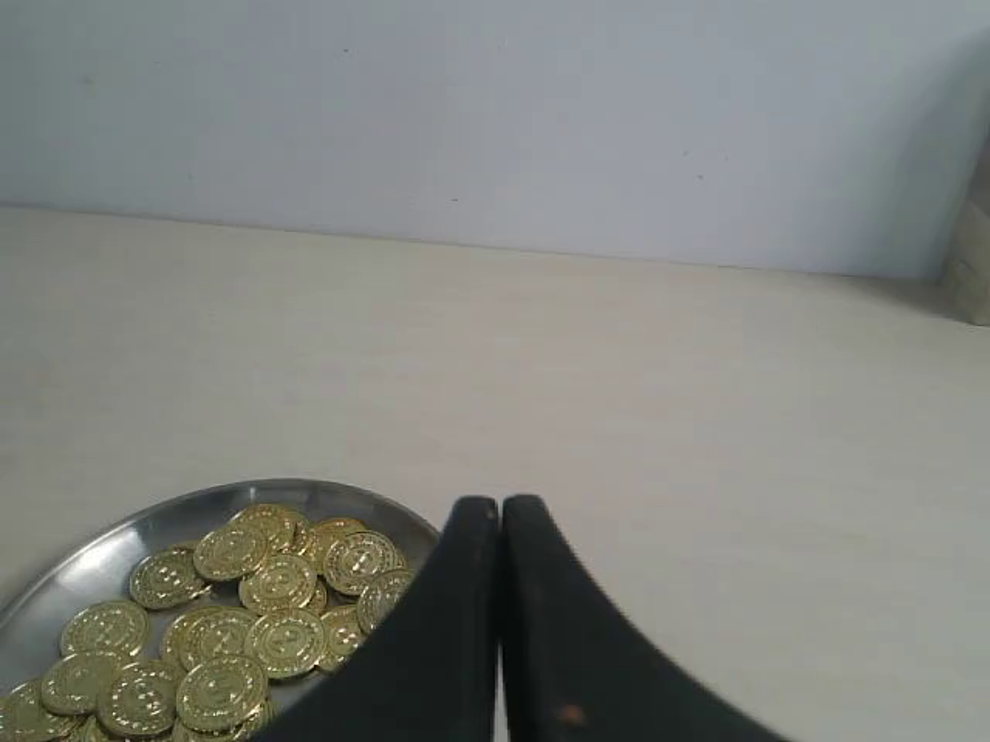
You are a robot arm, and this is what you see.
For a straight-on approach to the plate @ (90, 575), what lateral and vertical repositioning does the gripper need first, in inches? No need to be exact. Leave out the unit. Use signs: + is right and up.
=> (-7, -6)
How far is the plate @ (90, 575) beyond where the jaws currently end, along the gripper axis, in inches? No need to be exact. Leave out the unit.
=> 8
